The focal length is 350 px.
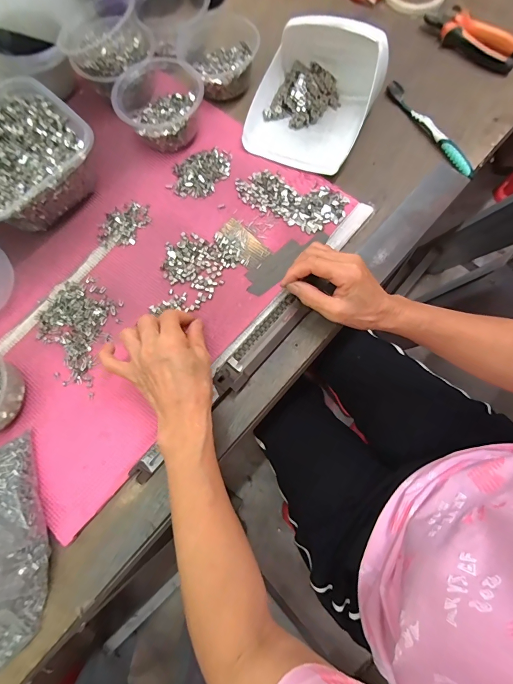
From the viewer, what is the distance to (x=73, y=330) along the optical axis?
41.9 cm

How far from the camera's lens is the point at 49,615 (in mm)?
351

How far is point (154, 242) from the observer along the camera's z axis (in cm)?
45.0

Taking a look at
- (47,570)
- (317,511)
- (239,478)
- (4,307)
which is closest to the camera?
(47,570)

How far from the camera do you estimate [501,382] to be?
0.389 metres

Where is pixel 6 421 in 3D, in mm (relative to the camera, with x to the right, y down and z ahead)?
(-275, 88, 381)

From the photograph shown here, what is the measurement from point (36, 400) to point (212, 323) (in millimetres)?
221

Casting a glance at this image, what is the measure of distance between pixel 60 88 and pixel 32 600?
2.178ft

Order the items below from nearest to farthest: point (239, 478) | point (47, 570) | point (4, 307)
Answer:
point (47, 570)
point (4, 307)
point (239, 478)

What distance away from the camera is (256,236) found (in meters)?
0.445

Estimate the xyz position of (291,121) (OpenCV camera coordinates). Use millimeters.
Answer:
(49, -310, 487)

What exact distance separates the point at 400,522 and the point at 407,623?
15.4 cm

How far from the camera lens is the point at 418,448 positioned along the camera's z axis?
1.793 ft

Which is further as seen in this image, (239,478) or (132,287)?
(239,478)

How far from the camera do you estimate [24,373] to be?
1.335ft

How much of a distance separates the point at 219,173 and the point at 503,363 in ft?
1.364

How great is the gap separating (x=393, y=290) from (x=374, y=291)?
0.881m

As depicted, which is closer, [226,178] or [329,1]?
[226,178]

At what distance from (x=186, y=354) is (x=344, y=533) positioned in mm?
371

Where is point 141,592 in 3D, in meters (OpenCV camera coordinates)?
(-0.320, 0.696, 0.962)

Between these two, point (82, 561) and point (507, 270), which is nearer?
point (82, 561)

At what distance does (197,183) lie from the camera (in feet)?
1.519

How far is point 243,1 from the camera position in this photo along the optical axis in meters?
0.545
